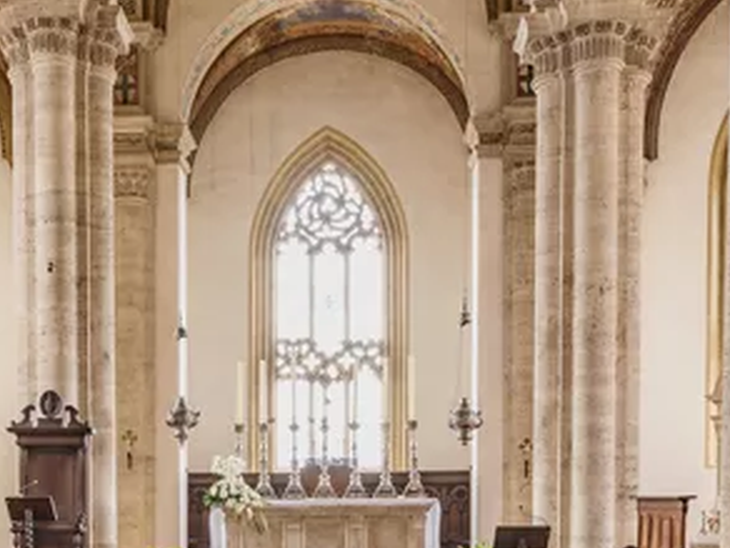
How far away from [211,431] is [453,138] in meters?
7.70

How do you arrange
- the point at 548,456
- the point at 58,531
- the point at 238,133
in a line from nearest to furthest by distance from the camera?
the point at 58,531 → the point at 548,456 → the point at 238,133

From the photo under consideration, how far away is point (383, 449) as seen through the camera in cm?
3228

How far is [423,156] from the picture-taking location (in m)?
33.5

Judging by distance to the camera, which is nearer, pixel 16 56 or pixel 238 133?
pixel 16 56

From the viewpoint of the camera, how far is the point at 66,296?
733 inches

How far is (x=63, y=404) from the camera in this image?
17.6 metres

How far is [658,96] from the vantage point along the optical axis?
1104 inches

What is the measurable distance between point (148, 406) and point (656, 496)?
8375 millimetres

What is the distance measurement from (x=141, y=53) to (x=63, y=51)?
8.39 metres

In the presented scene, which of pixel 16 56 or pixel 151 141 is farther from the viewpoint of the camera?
pixel 151 141

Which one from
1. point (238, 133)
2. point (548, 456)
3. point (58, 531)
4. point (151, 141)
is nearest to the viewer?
point (58, 531)

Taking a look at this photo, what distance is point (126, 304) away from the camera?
89.4 feet

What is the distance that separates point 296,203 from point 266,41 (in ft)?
11.7

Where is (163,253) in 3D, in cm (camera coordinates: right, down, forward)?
(-340, -34, 2755)

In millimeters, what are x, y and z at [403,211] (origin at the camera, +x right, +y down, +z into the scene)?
(785, -1285, 33466)

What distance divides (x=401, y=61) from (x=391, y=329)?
5.49 metres

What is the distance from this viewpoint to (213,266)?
33.4m

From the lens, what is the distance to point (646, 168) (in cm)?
2794

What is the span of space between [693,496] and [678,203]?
489 cm

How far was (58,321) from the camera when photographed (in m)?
18.6

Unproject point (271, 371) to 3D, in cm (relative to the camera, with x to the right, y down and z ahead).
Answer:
(-192, 198, 3358)

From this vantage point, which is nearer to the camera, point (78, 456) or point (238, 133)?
point (78, 456)
